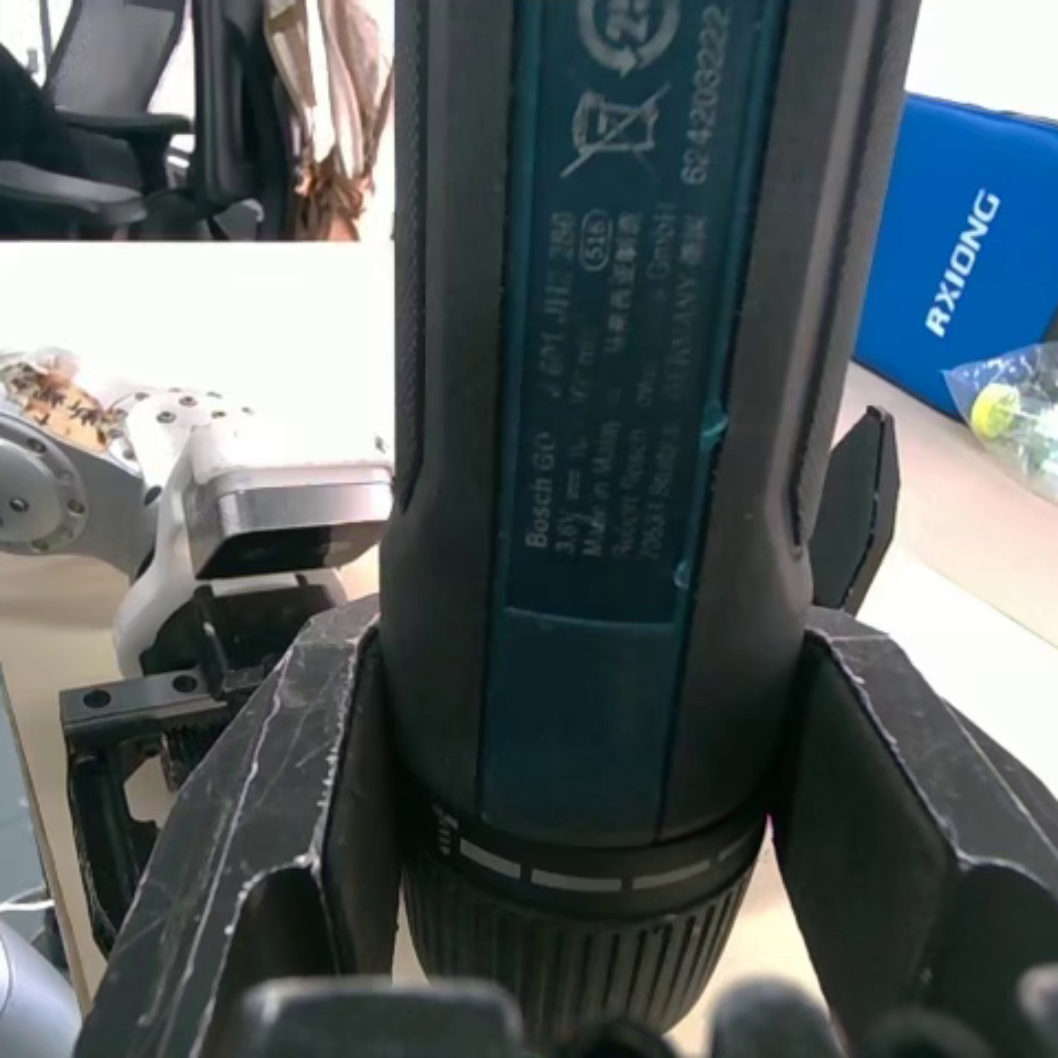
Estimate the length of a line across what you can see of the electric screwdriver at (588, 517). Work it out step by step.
True span ≈ 3.3 cm
Edges: (394, 512), (813, 524)
Apparent span = sqrt((813 - 394)^2 + (524 - 512)^2) = 419 px
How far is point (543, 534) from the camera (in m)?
0.06
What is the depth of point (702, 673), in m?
0.07
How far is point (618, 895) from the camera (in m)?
0.07
